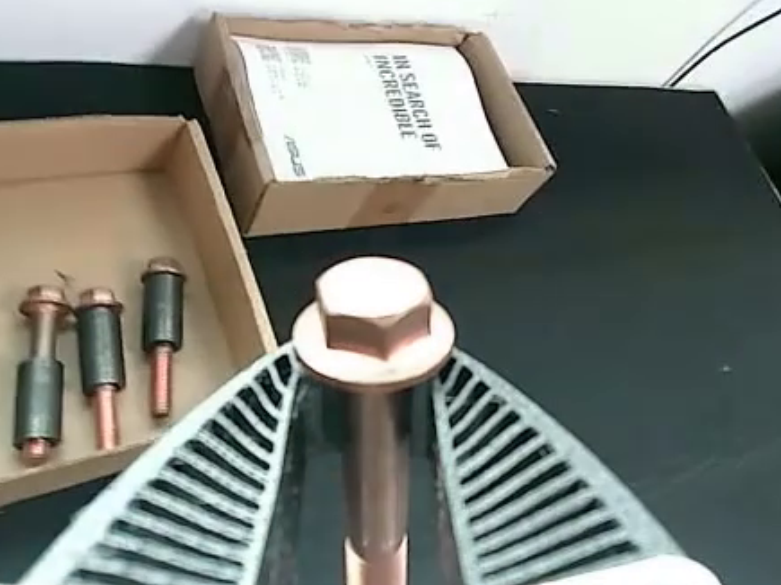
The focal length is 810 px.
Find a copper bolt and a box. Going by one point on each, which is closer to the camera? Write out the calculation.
Copper bolt: at (374, 338), depth ≈ 11.4 cm
Box: at (2, 207), depth ≈ 38.3 cm
Comparison: 11.4 < 38.3
Closer to the camera: copper bolt
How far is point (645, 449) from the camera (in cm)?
50.0
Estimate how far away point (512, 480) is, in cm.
9.7
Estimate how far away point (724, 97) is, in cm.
79.5
